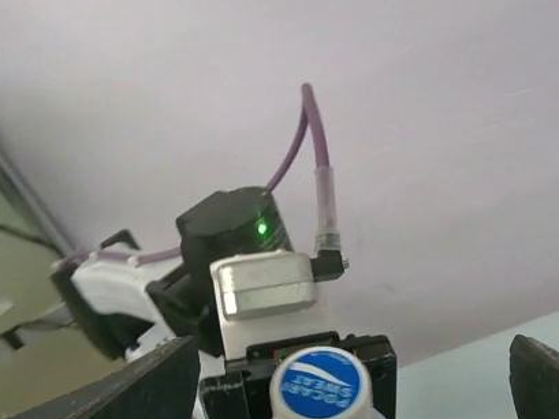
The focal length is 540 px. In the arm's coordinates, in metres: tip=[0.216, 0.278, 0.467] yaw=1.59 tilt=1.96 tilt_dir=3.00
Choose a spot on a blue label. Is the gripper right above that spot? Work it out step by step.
Blue label: at (319, 381)
Going straight down, the gripper lands: below the image
Error right in the image ≈ -0.020 m
Error up in the image ≈ 0.018 m
Image right, in the arm's axes = (cos(yaw), sin(yaw)) = (cos(1.59), sin(1.59)) = (-0.019, 1.000)
Image up, in the arm's axes = (-sin(yaw), cos(yaw)) = (-1.000, -0.019)
Move = error right · image right + error up · image up = -0.020 · (-0.019, 1.000) + 0.018 · (-1.000, -0.019) = (-0.018, -0.020) m
Target = tip + move = (0.216, 0.278) + (-0.018, -0.020) = (0.198, 0.258) m
Length of the move = √((-0.018)² + (-0.020)²) = 0.027 m
Lined up (within 0.02 m)? 0.027 ≥ 0.02, so no
